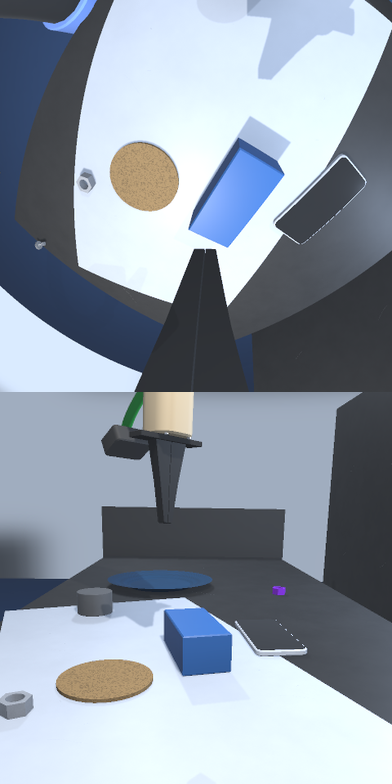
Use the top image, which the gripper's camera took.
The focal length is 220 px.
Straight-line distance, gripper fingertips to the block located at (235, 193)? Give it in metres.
Around 0.122 m to the block located at (235, 193).
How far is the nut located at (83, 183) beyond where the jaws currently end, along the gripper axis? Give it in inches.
Estimated 6.5 in.
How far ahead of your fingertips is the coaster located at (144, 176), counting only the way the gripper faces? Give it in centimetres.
Looks like 16.3 cm.
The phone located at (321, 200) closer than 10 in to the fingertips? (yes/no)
yes
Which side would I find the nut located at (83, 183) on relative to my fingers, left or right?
Left, that's it.
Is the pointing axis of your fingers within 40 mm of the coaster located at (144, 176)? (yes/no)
no
